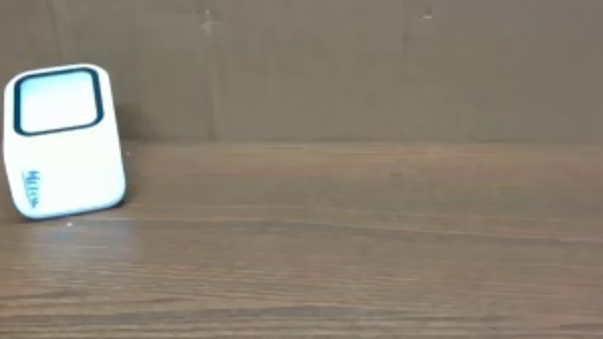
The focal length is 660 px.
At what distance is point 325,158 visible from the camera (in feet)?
1.94

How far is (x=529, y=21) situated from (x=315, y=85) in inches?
7.18

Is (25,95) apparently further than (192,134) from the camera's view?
No

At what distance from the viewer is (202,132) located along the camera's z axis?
2.097 ft

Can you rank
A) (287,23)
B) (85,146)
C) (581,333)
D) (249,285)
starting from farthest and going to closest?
(287,23), (85,146), (249,285), (581,333)

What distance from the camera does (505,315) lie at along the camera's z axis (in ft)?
1.26

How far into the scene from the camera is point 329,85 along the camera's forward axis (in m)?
0.60

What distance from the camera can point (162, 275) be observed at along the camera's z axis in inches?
16.93

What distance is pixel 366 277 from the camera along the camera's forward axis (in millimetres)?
423

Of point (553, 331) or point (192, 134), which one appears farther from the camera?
point (192, 134)

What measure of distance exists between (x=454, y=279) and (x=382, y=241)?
61 millimetres

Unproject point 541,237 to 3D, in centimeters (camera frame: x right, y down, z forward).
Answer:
(16.2, 4.7, 46.2)

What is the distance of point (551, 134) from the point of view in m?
0.60

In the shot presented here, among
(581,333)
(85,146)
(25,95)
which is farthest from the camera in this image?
(25,95)

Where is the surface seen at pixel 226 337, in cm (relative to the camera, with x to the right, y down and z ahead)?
(-4.4, 9.7, 37.1)

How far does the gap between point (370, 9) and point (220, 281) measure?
277 mm

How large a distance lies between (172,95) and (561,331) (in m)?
0.40

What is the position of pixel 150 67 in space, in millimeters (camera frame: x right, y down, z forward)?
(-144, -96, 617)

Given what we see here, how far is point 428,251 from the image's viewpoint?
0.45m

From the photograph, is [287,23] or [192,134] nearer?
[287,23]

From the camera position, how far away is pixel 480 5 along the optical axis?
21.97 inches

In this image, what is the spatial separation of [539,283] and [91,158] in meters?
0.33

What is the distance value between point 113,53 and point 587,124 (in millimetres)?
428
